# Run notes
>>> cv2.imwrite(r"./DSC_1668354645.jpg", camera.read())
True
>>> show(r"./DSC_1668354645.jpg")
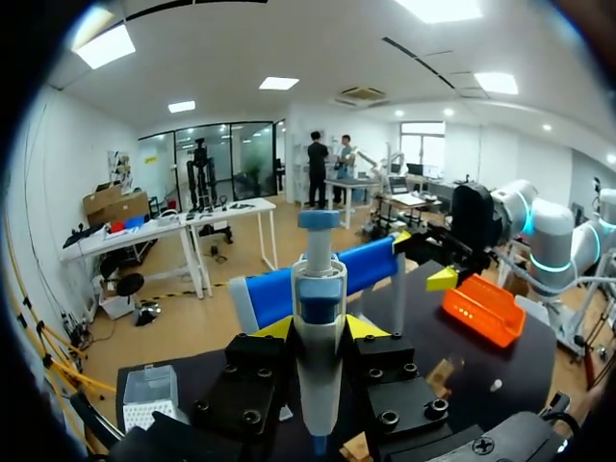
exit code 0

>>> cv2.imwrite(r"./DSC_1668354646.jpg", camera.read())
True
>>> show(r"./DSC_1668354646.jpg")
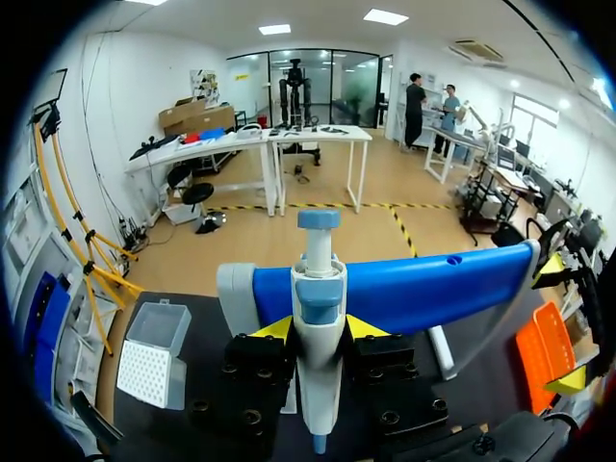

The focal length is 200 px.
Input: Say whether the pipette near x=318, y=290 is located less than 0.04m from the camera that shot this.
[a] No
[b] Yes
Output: a
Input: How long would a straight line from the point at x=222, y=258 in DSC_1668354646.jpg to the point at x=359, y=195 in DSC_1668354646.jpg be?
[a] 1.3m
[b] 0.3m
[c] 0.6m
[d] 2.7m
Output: a
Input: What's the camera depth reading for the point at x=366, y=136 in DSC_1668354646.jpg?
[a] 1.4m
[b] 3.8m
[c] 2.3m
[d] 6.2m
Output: a
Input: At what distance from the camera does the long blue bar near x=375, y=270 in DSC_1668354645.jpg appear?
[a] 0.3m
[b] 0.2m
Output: a
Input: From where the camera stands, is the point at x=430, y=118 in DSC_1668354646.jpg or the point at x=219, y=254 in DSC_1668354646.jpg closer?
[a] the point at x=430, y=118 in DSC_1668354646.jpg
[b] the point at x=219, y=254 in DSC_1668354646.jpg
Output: b
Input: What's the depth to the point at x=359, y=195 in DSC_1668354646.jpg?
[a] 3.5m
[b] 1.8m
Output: b
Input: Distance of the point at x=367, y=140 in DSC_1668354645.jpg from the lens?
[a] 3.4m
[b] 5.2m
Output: b
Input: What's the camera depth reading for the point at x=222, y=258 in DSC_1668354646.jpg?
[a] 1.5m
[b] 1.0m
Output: a
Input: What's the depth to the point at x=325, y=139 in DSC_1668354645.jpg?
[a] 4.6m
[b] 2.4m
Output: a
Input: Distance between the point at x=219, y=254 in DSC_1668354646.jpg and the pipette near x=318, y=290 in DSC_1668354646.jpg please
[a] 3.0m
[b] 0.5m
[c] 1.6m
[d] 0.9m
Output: c
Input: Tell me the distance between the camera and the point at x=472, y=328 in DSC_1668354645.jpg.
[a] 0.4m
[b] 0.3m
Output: a
